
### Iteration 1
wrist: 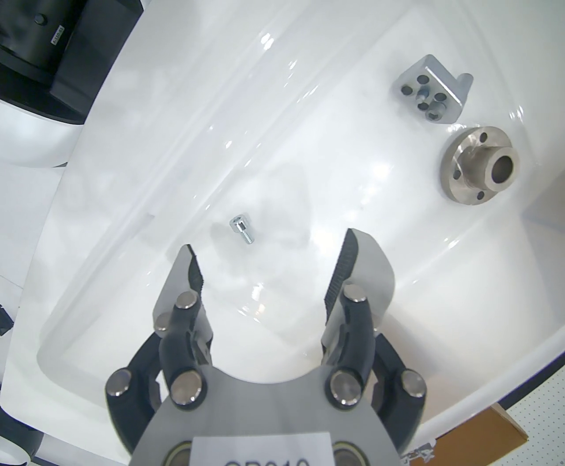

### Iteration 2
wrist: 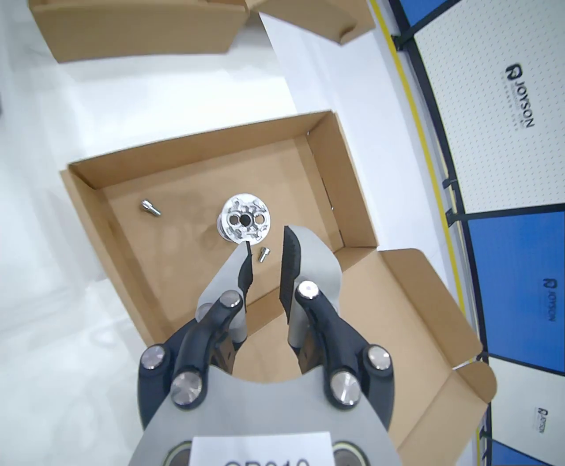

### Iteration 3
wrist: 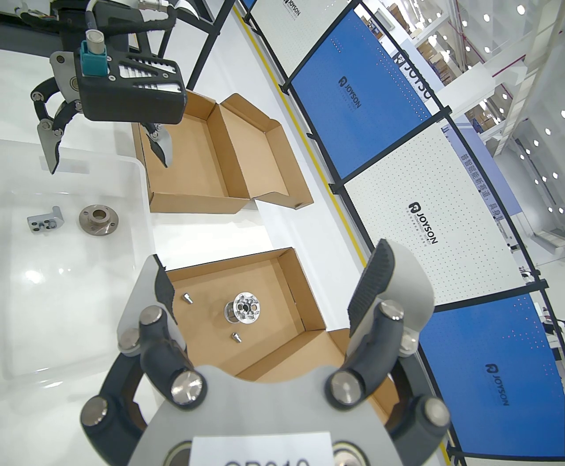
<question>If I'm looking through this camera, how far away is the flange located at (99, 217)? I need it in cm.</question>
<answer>34.4</answer>
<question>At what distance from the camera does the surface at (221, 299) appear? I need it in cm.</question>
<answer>41.8</answer>
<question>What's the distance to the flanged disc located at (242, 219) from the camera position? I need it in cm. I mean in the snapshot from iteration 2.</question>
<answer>23.9</answer>
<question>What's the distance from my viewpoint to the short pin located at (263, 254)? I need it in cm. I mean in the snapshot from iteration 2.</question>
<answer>30.0</answer>
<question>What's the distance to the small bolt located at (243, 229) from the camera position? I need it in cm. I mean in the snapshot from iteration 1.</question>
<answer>16.0</answer>
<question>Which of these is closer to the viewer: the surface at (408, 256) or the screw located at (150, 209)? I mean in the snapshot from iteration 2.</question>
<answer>screw located at (150, 209)</answer>
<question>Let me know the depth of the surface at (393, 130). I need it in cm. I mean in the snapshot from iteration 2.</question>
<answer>146.7</answer>
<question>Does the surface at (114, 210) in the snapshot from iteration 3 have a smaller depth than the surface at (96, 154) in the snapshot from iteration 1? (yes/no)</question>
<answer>no</answer>
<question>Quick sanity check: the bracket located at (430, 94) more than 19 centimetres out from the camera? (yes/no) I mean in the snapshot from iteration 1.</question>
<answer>no</answer>
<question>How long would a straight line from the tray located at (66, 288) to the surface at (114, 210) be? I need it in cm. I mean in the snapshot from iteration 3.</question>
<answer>13.7</answer>
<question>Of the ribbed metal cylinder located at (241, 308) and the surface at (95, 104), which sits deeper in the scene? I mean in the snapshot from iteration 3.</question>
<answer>ribbed metal cylinder located at (241, 308)</answer>
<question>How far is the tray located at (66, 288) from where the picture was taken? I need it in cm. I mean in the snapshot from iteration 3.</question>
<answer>28.4</answer>
